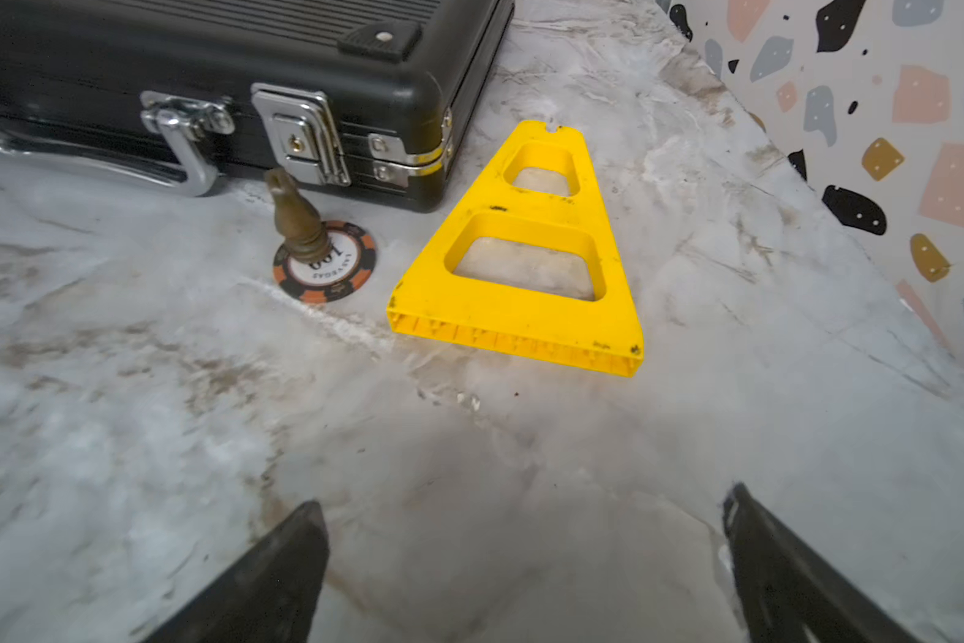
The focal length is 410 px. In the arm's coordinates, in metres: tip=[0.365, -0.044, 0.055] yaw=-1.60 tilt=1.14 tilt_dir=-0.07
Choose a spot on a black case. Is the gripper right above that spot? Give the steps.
Black case: at (206, 6)
Where the gripper would land: (519, 551)
Offset right in the picture ≈ -0.134 m
Offset up in the picture ≈ 0.160 m
Picture right, in the arm's axes = (cos(yaw), sin(yaw)) = (cos(-1.60), sin(-1.60)) = (-0.029, -1.000)
Picture up, in the arm's axes = (-sin(yaw), cos(yaw)) = (1.000, -0.029)
Move = offset right × picture right + offset up × picture up = -0.134 × (-0.029, -1.000) + 0.160 × (1.000, -0.029) = (0.164, 0.129) m
Goal = tip + move = (0.365, -0.044) + (0.164, 0.129) = (0.529, 0.085) m
Distance to move = √(0.164² + 0.129²) = 0.209 m
Lined up (within 0.02 m)? 0.209 ≥ 0.02, so no
